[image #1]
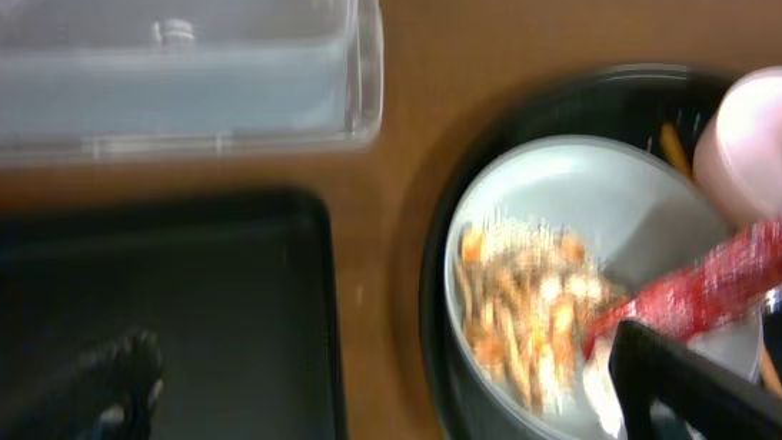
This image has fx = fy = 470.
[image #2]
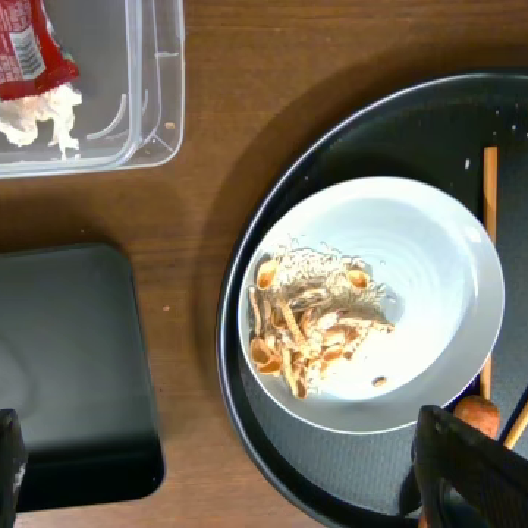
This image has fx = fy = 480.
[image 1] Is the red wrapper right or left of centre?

right

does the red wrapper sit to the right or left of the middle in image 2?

left

